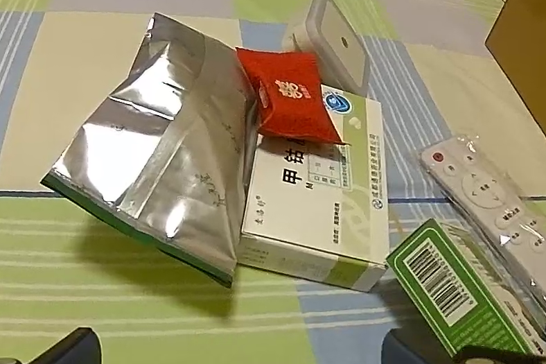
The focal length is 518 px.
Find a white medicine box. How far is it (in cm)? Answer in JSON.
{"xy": [323, 213], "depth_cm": 23.8}
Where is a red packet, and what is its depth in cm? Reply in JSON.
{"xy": [287, 94], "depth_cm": 25.6}
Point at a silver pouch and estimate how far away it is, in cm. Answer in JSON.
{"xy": [163, 156], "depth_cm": 20.4}
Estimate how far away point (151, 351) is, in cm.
20.3
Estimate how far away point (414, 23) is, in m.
0.443
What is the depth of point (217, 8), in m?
0.380
